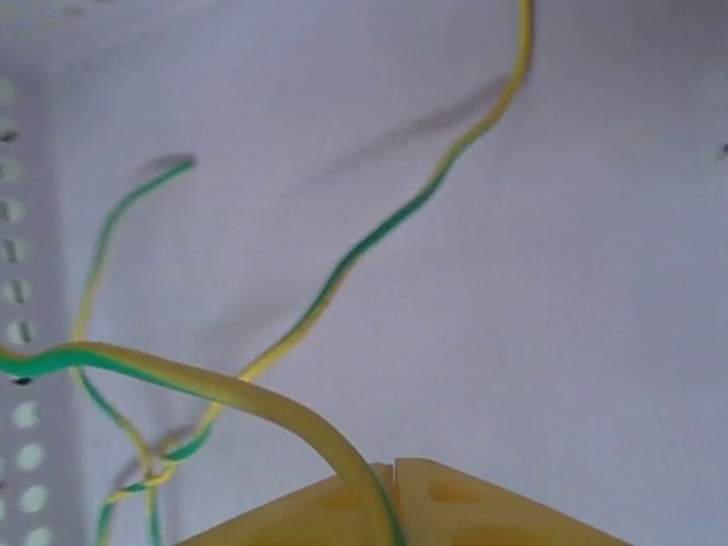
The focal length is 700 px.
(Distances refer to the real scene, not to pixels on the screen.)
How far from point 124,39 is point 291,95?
8.1 centimetres

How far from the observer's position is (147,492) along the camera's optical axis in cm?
24.6

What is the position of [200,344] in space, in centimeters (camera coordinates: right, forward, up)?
(-5.4, 23.2, -2.3)

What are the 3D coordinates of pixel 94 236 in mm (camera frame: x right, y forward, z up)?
(-100, 259, 14)

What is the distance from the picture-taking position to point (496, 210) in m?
0.177

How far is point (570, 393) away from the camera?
0.169 m

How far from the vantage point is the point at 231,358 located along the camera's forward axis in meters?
0.225

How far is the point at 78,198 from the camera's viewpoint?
0.263 m

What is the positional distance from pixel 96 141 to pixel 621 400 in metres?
0.201

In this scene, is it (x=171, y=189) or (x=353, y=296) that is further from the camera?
(x=171, y=189)

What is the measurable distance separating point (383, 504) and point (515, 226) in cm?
11.1

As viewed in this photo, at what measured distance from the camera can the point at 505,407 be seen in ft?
0.583

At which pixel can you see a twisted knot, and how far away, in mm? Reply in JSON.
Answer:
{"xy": [159, 471], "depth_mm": 244}

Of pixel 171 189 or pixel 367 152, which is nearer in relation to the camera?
pixel 367 152

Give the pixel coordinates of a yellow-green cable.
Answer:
(170,368)

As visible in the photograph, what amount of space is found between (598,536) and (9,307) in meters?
0.238

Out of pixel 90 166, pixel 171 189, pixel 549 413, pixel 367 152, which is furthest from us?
pixel 90 166

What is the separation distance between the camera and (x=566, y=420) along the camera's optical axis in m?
0.170

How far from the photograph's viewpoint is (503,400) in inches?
7.00
